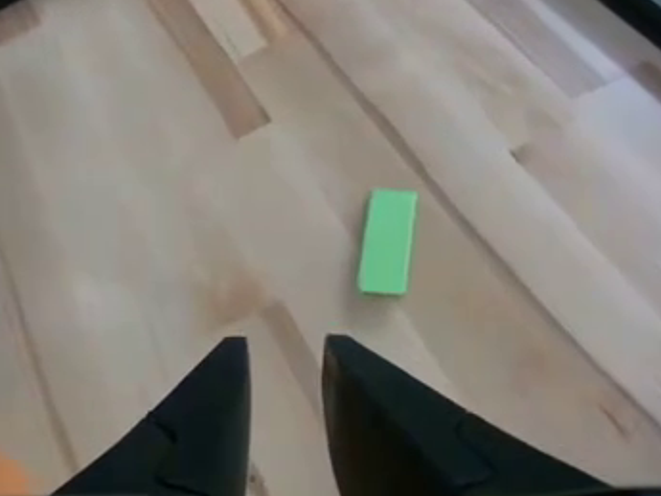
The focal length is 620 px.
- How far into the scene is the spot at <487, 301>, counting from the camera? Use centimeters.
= 28.7
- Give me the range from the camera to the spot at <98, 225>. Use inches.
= 12.7
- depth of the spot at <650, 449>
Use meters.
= 0.253
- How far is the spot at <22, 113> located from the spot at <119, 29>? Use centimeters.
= 8.4
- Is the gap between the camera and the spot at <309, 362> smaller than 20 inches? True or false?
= True.
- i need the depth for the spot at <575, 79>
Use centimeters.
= 34.1
